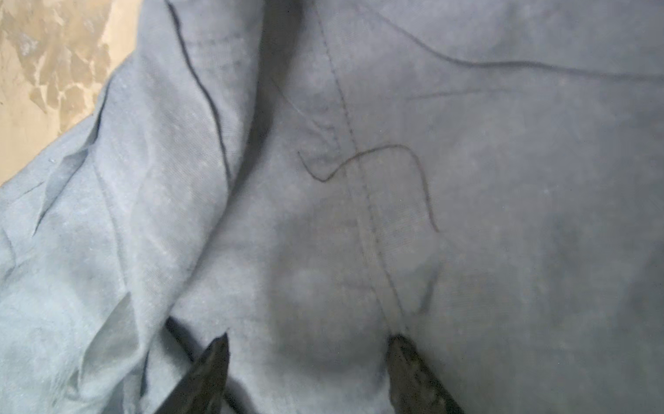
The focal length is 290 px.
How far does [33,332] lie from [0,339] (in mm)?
51

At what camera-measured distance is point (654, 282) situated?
0.257 feet

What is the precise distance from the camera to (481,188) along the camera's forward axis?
0.288 feet

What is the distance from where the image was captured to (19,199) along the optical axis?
17.8cm

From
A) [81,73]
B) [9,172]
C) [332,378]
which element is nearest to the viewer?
[332,378]

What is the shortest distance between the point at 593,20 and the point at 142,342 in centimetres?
18.9

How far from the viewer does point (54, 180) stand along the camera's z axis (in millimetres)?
162

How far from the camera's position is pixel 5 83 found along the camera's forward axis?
185 mm

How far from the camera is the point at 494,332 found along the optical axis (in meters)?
0.09

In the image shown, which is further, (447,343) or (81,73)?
(81,73)

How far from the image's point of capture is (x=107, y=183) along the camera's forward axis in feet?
0.47

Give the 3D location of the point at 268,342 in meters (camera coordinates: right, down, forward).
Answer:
(-0.024, 0.047, 0.111)

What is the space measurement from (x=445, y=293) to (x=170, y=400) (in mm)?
78

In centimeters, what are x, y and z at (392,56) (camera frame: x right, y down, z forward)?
(1.8, -4.3, 9.0)

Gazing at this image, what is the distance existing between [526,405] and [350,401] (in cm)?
5.1

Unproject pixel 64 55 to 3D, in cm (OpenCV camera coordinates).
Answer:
(-15.8, -8.4, 15.7)

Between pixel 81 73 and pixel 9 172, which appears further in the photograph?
pixel 9 172

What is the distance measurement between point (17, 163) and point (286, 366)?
232 millimetres

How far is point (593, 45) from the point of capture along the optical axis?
0.250 ft

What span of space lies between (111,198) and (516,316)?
0.578 ft

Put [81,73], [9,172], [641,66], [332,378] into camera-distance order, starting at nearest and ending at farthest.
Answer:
[641,66] < [332,378] < [81,73] < [9,172]

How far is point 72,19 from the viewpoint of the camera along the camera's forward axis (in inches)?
5.95
